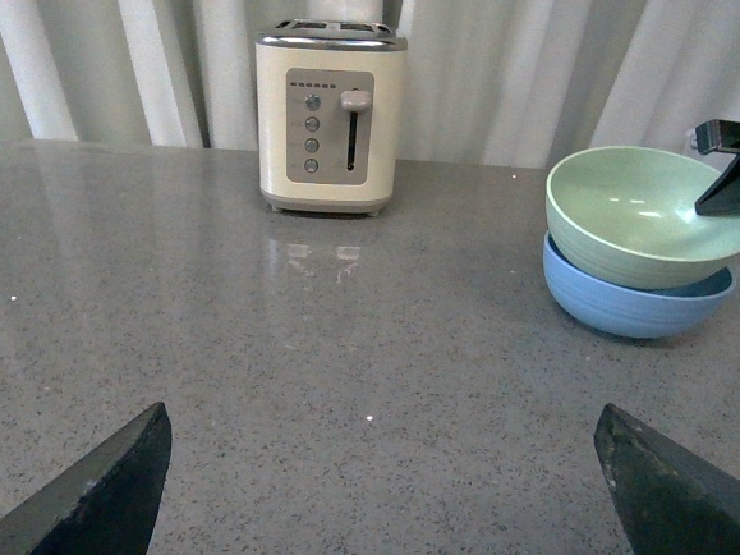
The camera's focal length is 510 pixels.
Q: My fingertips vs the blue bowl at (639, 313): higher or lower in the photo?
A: Lower
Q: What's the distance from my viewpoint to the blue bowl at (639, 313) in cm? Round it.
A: 36 centimetres
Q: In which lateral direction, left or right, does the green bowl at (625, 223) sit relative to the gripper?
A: Right
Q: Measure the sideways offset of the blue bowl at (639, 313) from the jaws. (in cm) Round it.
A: 21 centimetres to the right
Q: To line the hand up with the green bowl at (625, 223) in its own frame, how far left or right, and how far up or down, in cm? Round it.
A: 24 centimetres to the right / 8 centimetres down
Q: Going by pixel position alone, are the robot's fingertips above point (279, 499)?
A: Yes
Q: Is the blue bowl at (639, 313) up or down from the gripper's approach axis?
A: Down
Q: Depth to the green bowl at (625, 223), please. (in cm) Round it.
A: 43 centimetres
